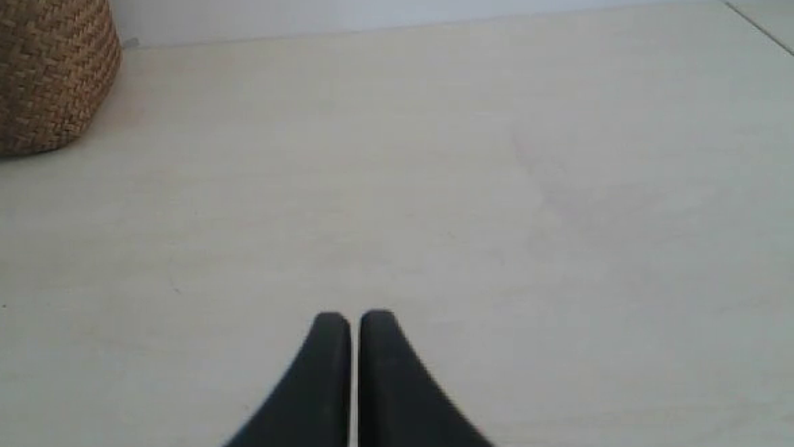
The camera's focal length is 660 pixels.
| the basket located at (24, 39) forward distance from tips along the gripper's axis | 0.375 m |
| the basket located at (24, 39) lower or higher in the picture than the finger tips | Higher |
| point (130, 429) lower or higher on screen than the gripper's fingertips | Lower |
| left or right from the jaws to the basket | Left |
